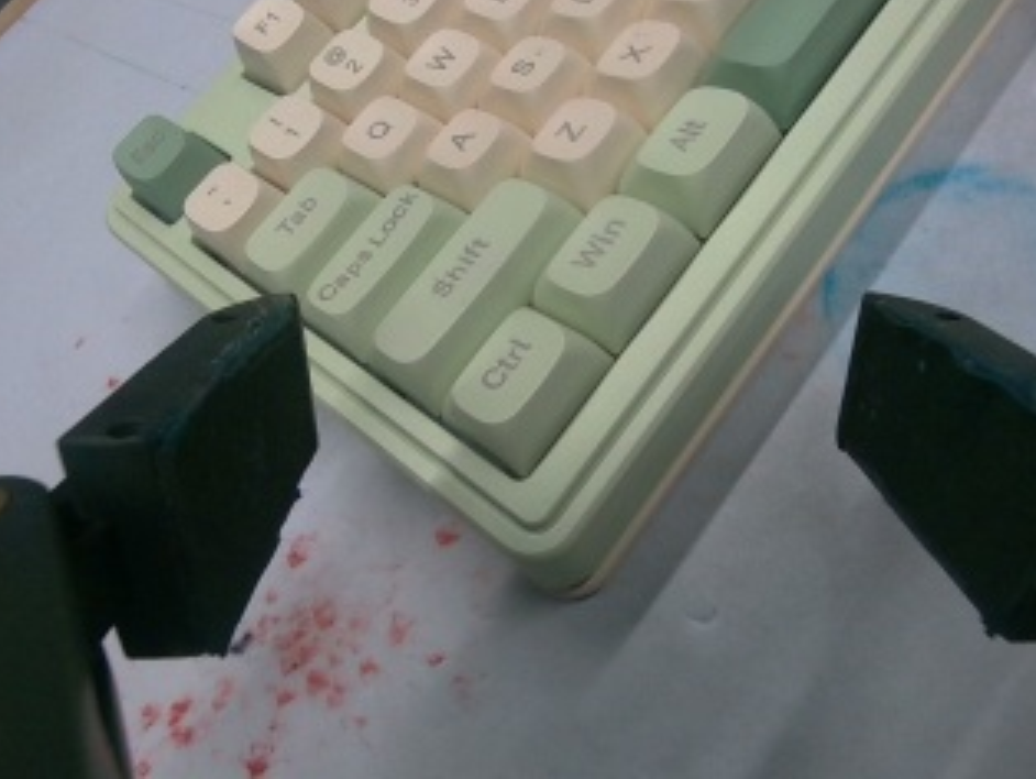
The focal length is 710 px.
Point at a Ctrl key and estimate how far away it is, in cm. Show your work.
Location: (539, 368)
Edges: (480, 445), (569, 326)
Span in pixels = √((569 - 480)² + (445 - 326)²) = 149 px
Physical span ≈ 2.2 cm
Distance = focal length · physical span / span in pixels = 710 · 2.2 / 149 = 10.5 cm
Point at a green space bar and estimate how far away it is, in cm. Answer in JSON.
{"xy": [796, 31], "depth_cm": 11.4}
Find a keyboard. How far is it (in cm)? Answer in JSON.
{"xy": [549, 179], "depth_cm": 12.0}
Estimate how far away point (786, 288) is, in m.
0.116
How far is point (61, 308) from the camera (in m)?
0.204
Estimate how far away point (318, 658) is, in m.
0.127
